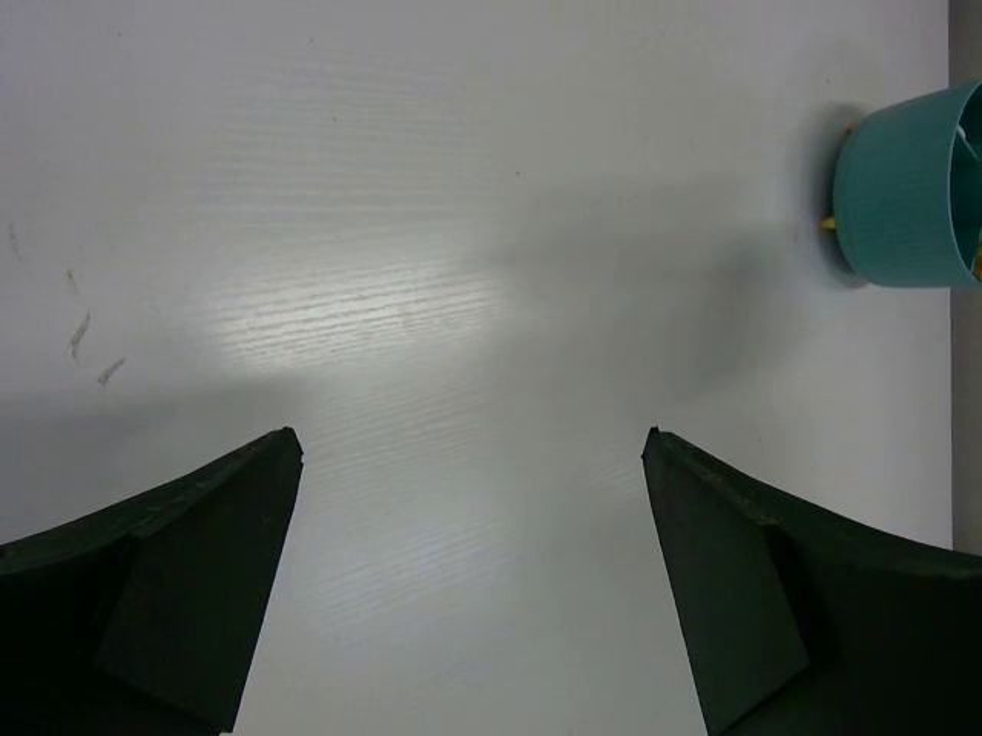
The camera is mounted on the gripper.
How far ahead, along the approach direction, is the dish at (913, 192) from the gripper fingers? Answer: 279 mm
Is the dish positioned to the left or right of the gripper in this frame? Answer: Right
